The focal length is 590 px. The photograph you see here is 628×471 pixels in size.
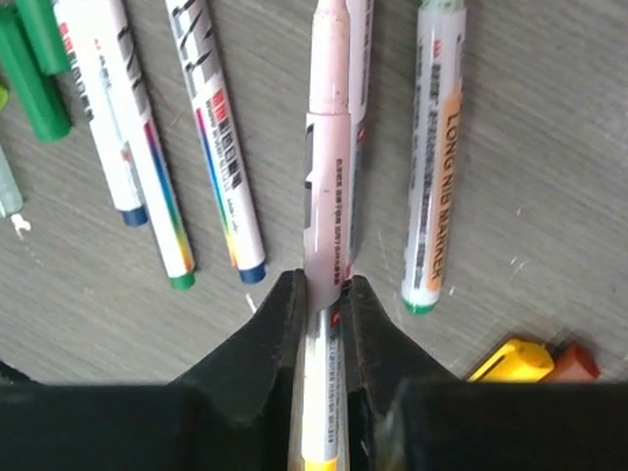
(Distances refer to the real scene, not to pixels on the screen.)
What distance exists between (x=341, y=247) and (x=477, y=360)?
0.287 feet

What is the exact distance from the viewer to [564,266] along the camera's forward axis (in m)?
0.168

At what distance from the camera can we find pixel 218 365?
0.085 meters

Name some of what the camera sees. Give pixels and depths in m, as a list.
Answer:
- yellow-ended pen [328, 150]: 0.126 m

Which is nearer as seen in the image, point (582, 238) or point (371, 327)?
point (371, 327)

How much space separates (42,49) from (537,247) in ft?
0.502

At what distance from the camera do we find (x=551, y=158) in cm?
15.1

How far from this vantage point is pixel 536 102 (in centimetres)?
14.4

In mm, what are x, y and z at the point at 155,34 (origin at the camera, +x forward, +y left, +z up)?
(167, 45, 57)

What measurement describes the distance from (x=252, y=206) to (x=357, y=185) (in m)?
0.035

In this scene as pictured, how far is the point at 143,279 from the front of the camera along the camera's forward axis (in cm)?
22.8

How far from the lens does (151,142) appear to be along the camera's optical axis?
18.0 centimetres

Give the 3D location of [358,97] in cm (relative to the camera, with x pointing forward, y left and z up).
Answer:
(14.3, -1.1, 3.4)

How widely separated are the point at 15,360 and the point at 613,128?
0.907 ft

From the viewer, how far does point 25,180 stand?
21.8 cm

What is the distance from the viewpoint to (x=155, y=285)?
22.7 cm

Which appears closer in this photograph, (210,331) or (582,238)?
(582,238)

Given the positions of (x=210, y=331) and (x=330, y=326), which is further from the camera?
(x=210, y=331)
